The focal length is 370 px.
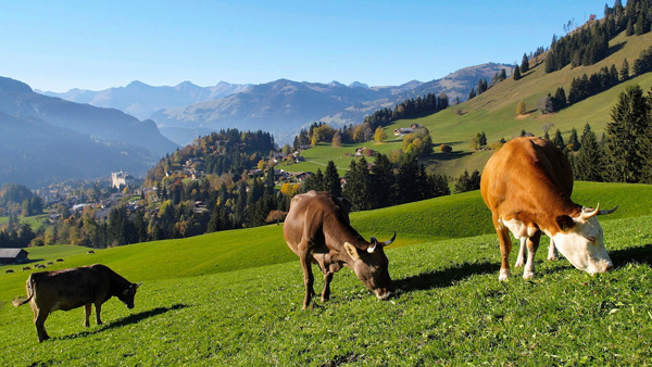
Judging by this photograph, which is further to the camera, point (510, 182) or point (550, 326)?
point (510, 182)

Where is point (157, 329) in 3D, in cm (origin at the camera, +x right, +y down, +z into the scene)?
(-705, 610, 1563)

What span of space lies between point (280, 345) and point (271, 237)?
167 feet

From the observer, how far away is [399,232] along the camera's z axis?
5234 cm

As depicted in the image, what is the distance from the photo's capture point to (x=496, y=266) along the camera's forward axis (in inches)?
508

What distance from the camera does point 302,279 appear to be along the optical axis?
22.1m

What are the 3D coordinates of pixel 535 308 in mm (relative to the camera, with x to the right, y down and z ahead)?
(4466, 2680, 7996)

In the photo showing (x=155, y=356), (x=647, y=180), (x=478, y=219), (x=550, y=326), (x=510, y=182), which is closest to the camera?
(x=550, y=326)

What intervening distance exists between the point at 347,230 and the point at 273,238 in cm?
4710

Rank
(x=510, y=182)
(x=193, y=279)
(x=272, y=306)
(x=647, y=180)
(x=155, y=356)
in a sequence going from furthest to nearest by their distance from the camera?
1. (x=647, y=180)
2. (x=193, y=279)
3. (x=272, y=306)
4. (x=155, y=356)
5. (x=510, y=182)

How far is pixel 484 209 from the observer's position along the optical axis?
52.6 m

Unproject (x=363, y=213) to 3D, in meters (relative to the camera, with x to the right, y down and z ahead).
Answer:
(6.68, 5.33, 66.75)

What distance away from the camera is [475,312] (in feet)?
28.6

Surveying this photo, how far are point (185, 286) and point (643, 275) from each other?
3141cm

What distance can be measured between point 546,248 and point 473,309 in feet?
34.0

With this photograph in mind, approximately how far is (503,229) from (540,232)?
1.11m

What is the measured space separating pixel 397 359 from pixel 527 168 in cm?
590

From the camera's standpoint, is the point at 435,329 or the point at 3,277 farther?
the point at 3,277

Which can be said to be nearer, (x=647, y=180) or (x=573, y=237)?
(x=573, y=237)

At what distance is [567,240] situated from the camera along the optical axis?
836 cm

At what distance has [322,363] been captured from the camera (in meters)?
8.63

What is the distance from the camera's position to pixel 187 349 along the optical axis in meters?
12.3

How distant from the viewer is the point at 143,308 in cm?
2245
